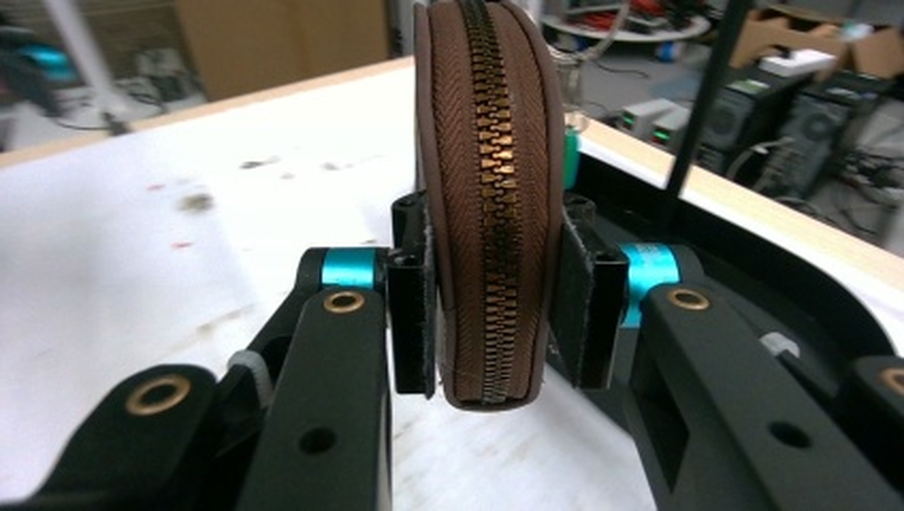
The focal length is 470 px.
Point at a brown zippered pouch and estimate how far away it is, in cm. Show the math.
Position in the image: (491, 122)
Opposite edges: (429, 205), (559, 205)
Apparent size = 559 − 429 = 130 px
Actual size ≈ 2.7 cm
Distance from the camera = focal length × actual size / apparent size = 470 × 2.7 / 130 = 9.8 cm
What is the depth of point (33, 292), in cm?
29.8
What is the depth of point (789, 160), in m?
1.42
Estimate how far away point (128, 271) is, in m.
0.31
